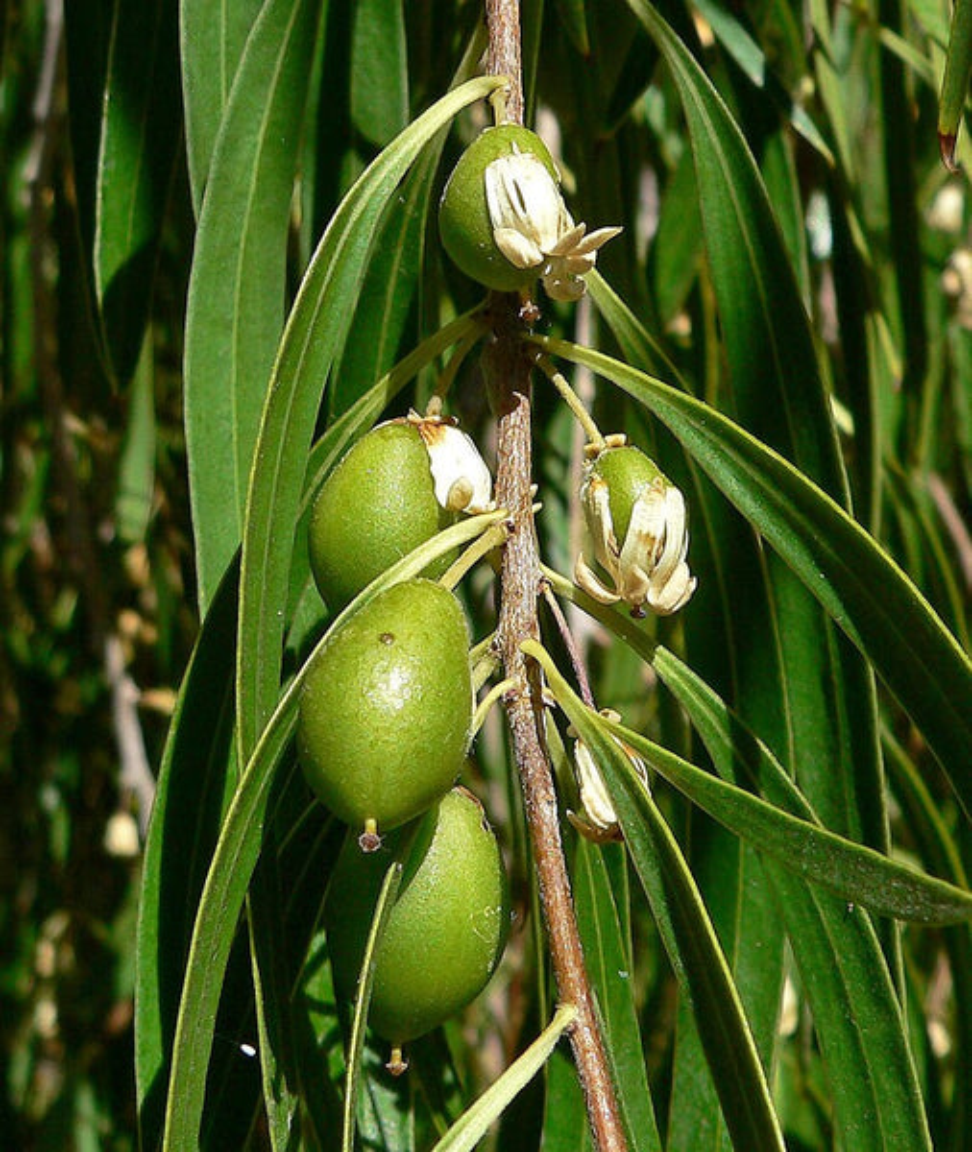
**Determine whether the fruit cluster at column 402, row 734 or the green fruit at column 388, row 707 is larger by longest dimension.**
Larger one: the fruit cluster.

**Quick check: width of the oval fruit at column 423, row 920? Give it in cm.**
Around 1.2 cm across.

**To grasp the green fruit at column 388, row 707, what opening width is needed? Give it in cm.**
Roughly 1.0 cm.

